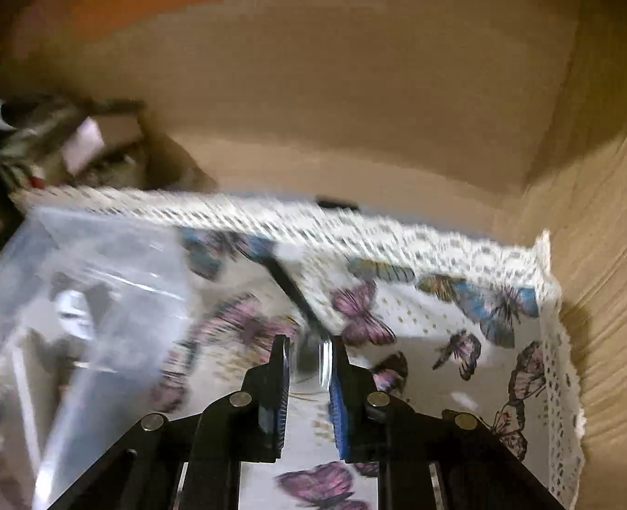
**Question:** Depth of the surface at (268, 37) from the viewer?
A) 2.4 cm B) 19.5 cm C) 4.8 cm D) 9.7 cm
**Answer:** B) 19.5 cm

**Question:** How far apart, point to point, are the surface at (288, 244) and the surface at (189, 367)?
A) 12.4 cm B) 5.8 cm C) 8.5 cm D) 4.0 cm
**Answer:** A) 12.4 cm

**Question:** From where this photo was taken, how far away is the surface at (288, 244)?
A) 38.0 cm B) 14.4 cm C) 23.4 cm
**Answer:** C) 23.4 cm

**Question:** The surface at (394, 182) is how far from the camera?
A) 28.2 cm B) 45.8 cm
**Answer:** A) 28.2 cm

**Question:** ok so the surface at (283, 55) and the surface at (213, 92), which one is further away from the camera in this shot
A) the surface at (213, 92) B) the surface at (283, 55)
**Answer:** A) the surface at (213, 92)

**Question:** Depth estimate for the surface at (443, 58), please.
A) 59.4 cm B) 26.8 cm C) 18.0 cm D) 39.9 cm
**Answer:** C) 18.0 cm

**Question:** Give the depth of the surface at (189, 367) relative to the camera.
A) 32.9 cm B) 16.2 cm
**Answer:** B) 16.2 cm

